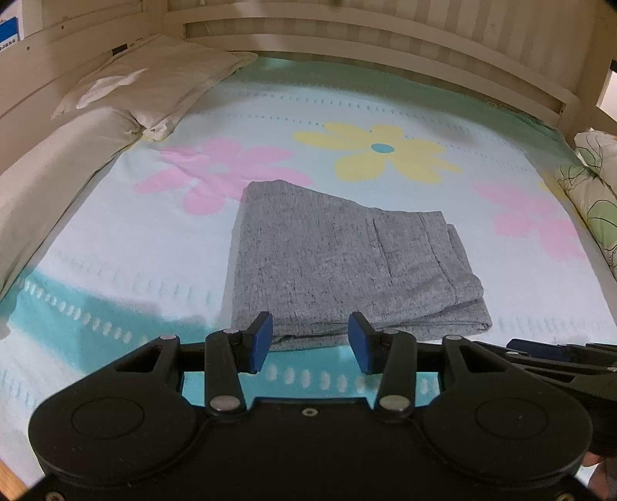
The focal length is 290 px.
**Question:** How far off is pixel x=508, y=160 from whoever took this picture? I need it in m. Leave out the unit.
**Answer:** 0.615

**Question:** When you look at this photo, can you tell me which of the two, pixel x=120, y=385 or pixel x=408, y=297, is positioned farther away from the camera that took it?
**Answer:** pixel x=408, y=297

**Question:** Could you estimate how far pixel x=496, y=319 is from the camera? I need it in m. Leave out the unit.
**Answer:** 0.295

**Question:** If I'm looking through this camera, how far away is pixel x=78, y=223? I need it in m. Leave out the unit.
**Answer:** 0.352

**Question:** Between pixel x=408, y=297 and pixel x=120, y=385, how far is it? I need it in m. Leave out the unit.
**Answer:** 0.279

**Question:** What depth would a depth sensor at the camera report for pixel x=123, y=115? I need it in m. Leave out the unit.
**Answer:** 0.471

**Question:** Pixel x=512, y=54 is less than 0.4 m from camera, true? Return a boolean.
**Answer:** false

